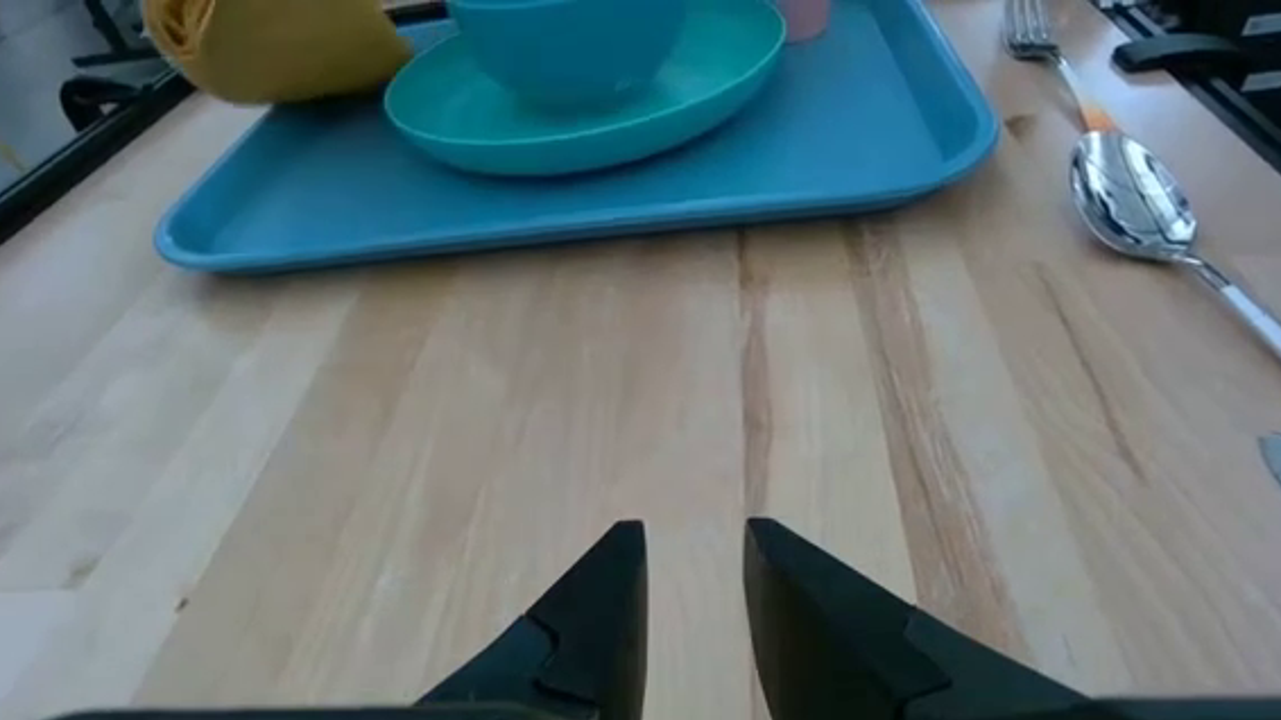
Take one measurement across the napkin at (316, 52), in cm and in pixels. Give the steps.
True size ≈ 15.4 cm
Edges: (161, 52), (408, 52)
Apparent size = 408 - 161 = 247 px
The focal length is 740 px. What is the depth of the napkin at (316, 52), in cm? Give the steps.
Depth = focal length × true size / apparent size = 740 × 15.4 / 247 = 46.1 cm
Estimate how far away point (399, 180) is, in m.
0.454
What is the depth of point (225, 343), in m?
0.364
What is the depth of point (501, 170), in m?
0.401
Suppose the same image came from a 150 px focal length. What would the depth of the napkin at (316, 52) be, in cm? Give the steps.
Depth = focal length × true size / apparent size = 150 × 15.4 / 247 = 9.4 cm
